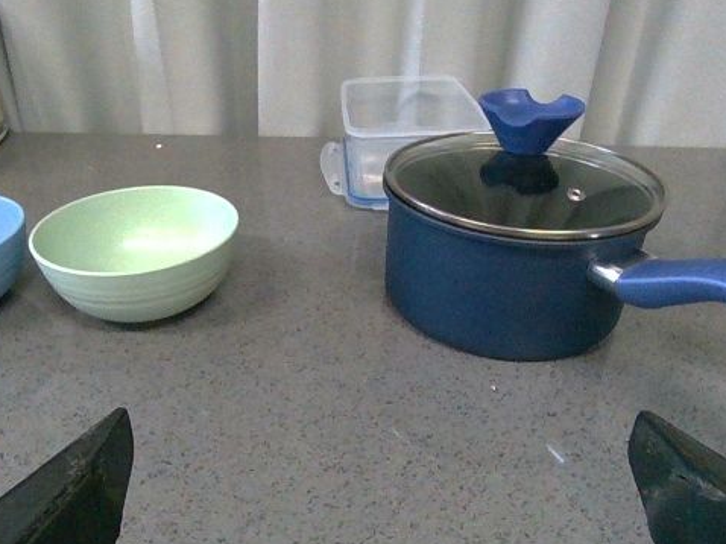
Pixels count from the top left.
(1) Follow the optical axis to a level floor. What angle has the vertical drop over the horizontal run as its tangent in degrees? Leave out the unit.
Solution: 29
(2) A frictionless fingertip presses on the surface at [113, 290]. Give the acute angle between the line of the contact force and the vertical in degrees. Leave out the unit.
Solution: 78
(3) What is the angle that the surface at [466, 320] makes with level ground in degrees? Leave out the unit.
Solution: 87
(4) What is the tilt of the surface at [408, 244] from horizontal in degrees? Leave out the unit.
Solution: 86
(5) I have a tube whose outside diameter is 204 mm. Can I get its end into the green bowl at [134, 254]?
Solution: No.
